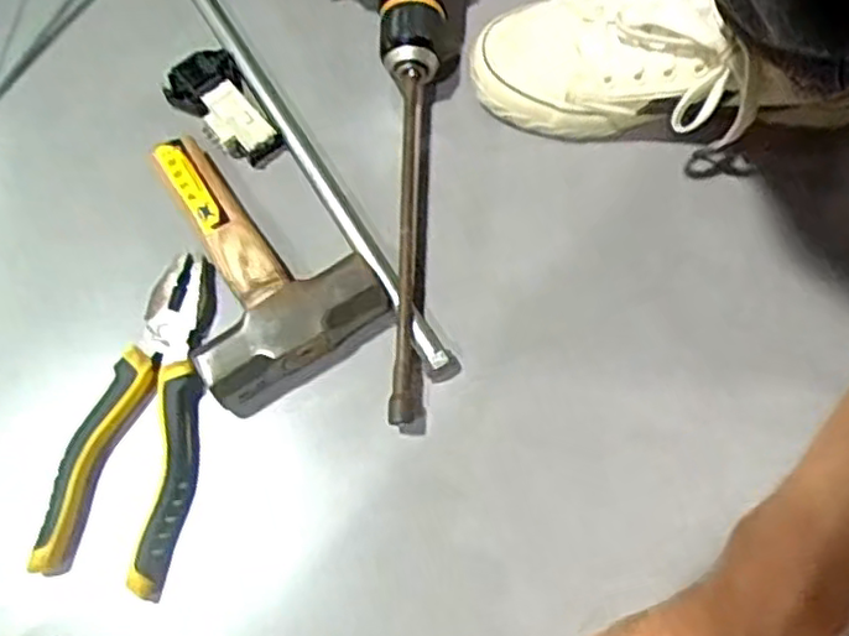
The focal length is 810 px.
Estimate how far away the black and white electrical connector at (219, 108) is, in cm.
52.8
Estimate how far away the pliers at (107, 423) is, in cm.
46.3
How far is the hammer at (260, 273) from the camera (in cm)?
48.8
